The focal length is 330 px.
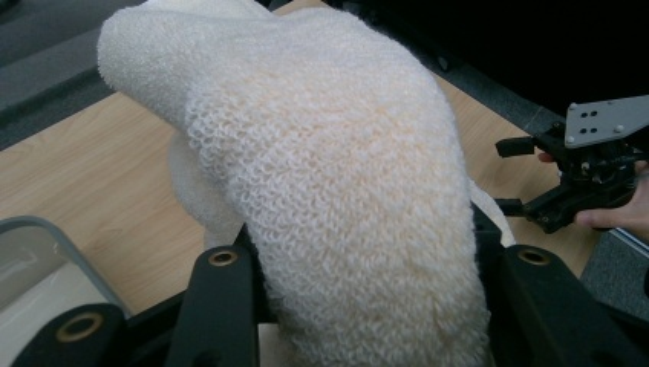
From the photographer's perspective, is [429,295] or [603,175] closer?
[429,295]

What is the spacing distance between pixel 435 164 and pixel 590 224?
340mm

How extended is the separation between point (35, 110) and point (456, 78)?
1.591m

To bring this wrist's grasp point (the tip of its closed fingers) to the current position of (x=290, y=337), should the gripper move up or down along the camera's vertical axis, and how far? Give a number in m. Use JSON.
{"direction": "down", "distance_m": 0.028}

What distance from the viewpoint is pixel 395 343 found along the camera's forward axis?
0.224ft

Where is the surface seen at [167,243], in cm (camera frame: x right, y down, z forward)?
(-17.2, 6.6, 36.1)

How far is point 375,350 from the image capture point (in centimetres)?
6.9

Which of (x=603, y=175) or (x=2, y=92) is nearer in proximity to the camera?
(x=603, y=175)

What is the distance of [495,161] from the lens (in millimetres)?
456

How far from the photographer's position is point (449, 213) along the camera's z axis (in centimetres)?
7.1

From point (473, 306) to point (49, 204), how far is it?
0.456 m

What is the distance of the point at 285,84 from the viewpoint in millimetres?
77

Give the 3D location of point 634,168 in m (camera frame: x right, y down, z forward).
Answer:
(0.276, -0.013, 0.293)

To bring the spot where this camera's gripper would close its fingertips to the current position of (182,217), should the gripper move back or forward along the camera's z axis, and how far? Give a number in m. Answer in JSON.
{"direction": "forward", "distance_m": 0.263}

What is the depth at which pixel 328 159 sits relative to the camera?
0.071 metres

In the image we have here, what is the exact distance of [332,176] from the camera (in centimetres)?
7.1

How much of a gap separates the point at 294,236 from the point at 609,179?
1.163 ft

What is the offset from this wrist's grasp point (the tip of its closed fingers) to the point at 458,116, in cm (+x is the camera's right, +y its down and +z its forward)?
(18.9, -10.7, 37.8)

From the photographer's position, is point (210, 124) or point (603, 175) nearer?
point (210, 124)

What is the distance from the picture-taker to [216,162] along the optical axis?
0.247 feet

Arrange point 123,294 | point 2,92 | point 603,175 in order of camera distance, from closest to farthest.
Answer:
point 603,175, point 123,294, point 2,92

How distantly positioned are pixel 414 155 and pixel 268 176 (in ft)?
0.104

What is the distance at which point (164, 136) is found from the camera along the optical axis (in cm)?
42.9

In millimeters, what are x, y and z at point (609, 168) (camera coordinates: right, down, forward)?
(256, -13, 295)

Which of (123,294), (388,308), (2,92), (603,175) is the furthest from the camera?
(2,92)

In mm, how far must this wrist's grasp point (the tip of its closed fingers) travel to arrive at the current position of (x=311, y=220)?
45

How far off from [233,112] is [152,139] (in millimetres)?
407
